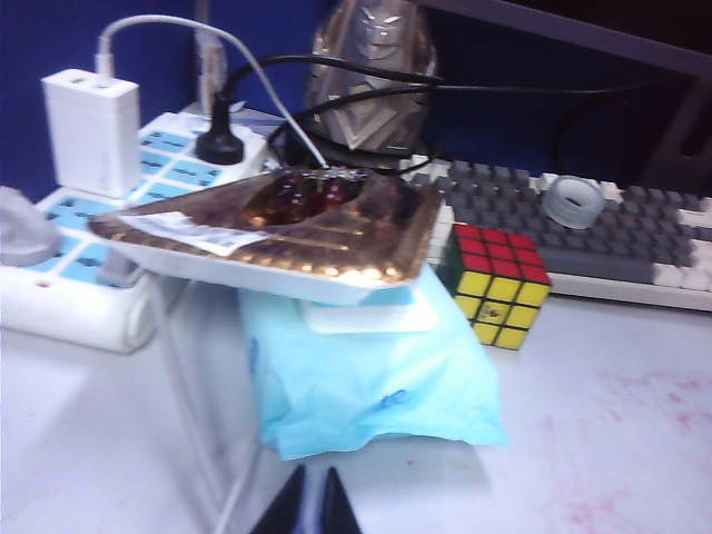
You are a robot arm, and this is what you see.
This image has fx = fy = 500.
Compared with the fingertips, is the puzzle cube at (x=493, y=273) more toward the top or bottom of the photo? The puzzle cube at (x=493, y=273) is closer to the top edge than the fingertips.
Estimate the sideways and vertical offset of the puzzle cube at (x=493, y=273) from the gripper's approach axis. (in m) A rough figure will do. Go 0.09 m to the right and 0.07 m down.
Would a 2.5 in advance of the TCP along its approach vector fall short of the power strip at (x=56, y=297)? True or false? true
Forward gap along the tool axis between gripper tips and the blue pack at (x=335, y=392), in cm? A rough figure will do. Approx. 10 cm.
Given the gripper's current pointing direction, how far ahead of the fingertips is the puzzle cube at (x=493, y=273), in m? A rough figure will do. About 0.20 m.
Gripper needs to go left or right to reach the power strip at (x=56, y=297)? Left, as far as I can tell.
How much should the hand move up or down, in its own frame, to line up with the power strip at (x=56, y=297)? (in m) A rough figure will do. The TCP, moving up or down in the gripper's frame to center on the power strip at (x=56, y=297), needs to go 0.06 m down.
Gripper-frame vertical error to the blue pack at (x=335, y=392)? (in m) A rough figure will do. The up/down offset of the blue pack at (x=335, y=392) from the tool axis, in the tool frame, is 0.07 m down.
